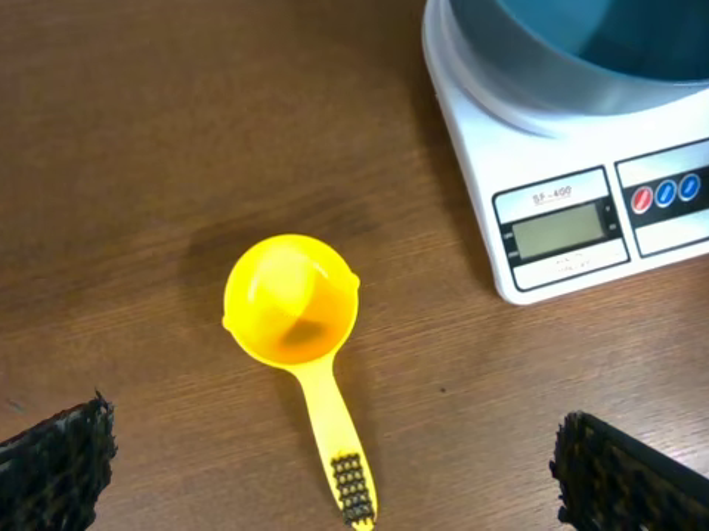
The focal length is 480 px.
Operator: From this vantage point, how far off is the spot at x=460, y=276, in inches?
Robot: 10.8 in.
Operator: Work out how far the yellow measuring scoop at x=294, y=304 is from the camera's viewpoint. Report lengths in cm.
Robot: 26.0 cm.
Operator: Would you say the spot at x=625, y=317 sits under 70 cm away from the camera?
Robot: Yes.
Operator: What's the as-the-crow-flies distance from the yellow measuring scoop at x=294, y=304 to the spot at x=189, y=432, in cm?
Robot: 8.7 cm.
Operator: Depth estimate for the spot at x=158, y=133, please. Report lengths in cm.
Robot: 27.7 cm.
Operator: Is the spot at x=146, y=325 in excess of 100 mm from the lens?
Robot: Yes.
